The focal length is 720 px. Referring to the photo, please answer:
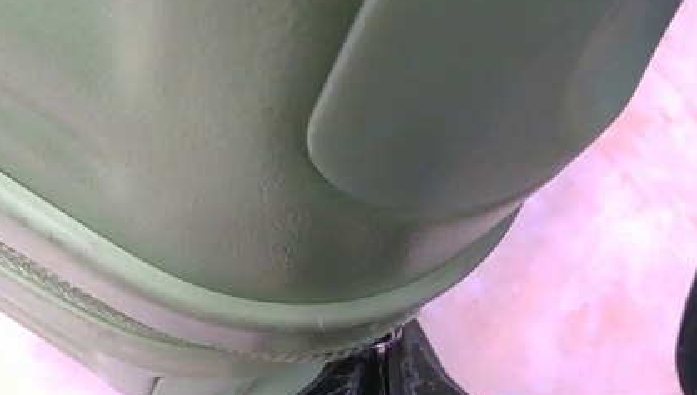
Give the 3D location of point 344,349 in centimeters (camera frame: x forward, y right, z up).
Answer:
(11.7, 0.0, -2.5)

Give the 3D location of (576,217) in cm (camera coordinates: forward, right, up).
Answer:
(28.2, 9.1, -0.8)

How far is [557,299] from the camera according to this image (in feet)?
0.87

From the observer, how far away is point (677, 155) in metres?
0.31

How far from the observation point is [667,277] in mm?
282

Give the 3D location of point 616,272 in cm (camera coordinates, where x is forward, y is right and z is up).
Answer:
(27.7, 10.6, -3.0)

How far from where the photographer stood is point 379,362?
118mm

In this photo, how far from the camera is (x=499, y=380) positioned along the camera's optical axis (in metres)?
0.24

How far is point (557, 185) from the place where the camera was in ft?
0.94

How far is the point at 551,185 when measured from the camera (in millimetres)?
285

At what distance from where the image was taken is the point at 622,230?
11.24 inches

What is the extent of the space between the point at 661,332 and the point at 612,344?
0.079 ft

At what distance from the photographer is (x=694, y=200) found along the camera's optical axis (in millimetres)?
303
